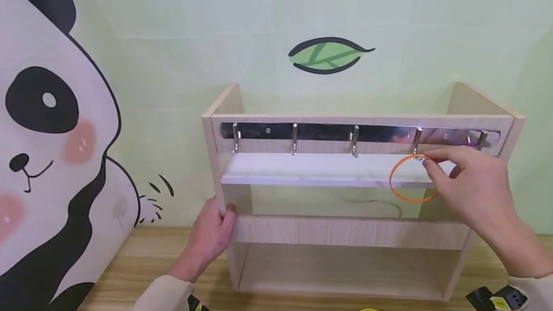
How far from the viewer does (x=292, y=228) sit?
0.536m

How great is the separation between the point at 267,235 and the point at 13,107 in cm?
41.7

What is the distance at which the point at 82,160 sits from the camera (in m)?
0.596

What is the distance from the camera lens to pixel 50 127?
51.6 centimetres

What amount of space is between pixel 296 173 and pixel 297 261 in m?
0.280

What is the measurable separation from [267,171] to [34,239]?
0.355 meters

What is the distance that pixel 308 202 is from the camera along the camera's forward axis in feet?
2.530

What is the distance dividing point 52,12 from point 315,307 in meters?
0.690

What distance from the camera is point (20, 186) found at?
462 mm

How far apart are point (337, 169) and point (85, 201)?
479 mm

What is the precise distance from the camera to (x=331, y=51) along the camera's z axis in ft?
1.836

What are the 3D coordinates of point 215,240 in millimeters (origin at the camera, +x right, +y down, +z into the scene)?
(-91, 142, 486)

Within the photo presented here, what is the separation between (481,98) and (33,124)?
0.654m

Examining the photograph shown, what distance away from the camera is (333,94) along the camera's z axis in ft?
1.961

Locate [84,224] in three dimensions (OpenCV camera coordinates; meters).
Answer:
(-0.355, 0.142, 0.606)

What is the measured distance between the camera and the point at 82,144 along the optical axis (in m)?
0.593

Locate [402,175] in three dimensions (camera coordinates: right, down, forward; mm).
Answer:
(181, 33, 467)

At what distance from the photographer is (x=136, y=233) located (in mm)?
805
